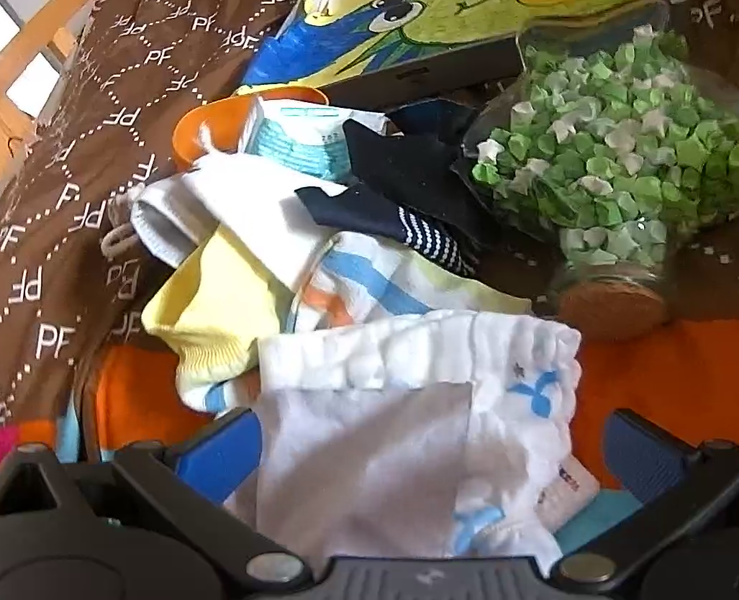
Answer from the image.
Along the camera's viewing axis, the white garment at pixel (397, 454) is 17.1 centimetres out.
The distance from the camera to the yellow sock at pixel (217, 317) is 22.3 centimetres.
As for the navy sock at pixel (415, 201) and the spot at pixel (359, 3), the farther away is the spot at pixel (359, 3).
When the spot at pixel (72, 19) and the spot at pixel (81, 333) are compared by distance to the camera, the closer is the spot at pixel (81, 333).
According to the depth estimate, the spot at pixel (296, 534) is 17.6 centimetres from the camera.
